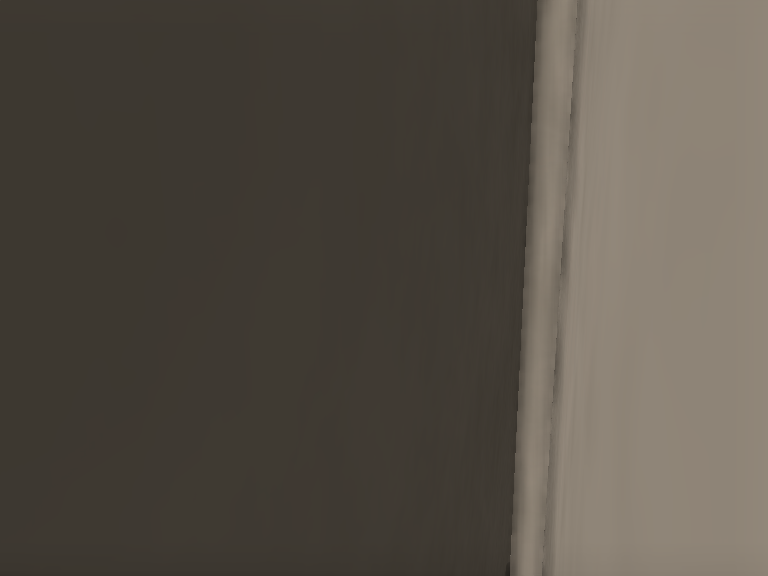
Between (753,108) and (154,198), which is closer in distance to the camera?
(753,108)

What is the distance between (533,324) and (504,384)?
1.722 feet

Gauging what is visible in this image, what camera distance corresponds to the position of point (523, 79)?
1184 millimetres

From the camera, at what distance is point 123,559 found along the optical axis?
13.0cm

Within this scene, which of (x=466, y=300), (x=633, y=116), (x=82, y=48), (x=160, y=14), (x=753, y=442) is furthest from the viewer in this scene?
(x=466, y=300)

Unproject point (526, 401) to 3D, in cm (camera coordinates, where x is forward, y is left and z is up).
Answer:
(171.1, -43.1, -34.3)

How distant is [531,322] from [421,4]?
139.3cm

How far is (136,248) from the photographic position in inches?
5.04

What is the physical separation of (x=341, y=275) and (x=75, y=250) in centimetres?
14.5

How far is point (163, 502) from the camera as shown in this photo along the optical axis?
142 millimetres

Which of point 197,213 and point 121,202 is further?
point 197,213

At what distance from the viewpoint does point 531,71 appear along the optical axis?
4.651 feet

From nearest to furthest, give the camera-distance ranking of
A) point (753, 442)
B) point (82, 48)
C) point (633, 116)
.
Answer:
point (753, 442) < point (633, 116) < point (82, 48)

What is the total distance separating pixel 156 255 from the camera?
0.441ft

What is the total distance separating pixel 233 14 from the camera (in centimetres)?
15.9

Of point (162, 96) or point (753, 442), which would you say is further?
point (162, 96)

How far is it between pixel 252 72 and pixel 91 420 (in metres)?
0.11

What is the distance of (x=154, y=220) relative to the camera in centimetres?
13.3

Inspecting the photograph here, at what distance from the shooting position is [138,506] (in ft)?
0.44

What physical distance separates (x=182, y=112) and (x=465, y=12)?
0.43 meters

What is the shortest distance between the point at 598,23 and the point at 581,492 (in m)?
0.16

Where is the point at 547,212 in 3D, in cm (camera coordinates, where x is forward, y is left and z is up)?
(158.1, -45.7, 21.1)

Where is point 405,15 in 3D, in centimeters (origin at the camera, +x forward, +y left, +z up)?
(32.3, -1.2, 15.5)
